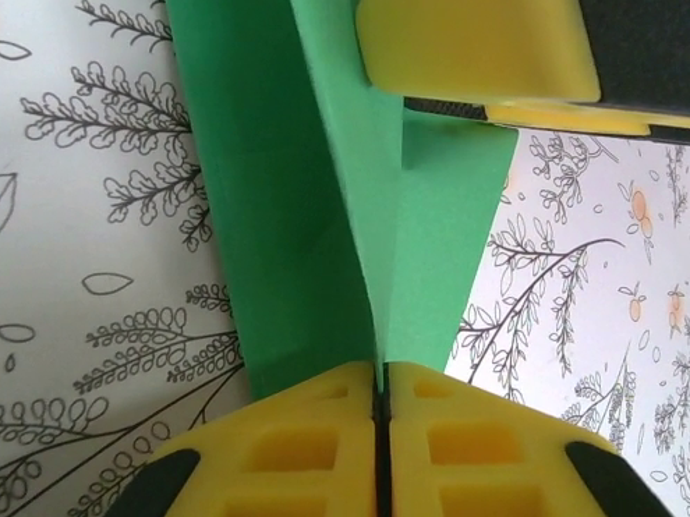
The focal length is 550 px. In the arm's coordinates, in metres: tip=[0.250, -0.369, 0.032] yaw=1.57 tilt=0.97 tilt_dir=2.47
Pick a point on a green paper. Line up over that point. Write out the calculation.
Green paper: pixel (420, 180)
Where the gripper would land: (323, 380)
Gap right in the image: about 0.023 m
Gap up in the image: about 0.043 m
Image right, in the arm's axes = (cos(yaw), sin(yaw)) = (cos(1.57), sin(1.57)) = (0.001, 1.000)
Image up, in the arm's axes = (-sin(yaw), cos(yaw)) = (-1.000, 0.001)
Move = gap right * image right + gap up * image up = 0.023 * (0.001, 1.000) + 0.043 * (-1.000, 0.001) = (-0.043, 0.023) m
Target = tip + move = (0.250, -0.369) + (-0.043, 0.023) = (0.207, -0.346) m
Distance to move = sqrt((-0.043)^2 + 0.023^2) = 0.049 m
Already lined up (within 0.02 m)? 0.049 >= 0.02, so no
